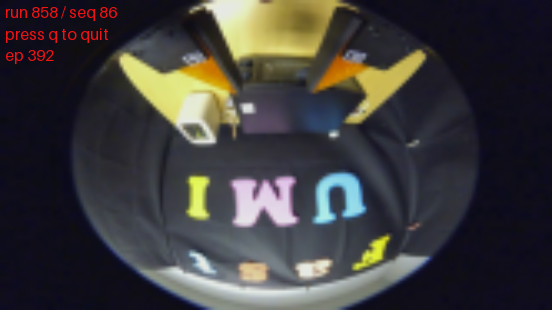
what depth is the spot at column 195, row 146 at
approx. 92.5 centimeters
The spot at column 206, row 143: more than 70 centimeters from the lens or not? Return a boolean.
false
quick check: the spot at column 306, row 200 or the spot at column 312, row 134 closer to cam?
the spot at column 306, row 200
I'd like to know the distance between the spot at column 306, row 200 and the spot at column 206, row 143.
approx. 66.3 centimeters
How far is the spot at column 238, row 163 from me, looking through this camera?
approx. 87.5 centimeters
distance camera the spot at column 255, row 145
approx. 90.8 centimeters
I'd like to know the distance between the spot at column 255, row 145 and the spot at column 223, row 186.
approx. 36.4 centimeters
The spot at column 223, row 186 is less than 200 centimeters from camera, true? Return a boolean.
true
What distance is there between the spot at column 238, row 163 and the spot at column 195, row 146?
approx. 36.7 centimeters
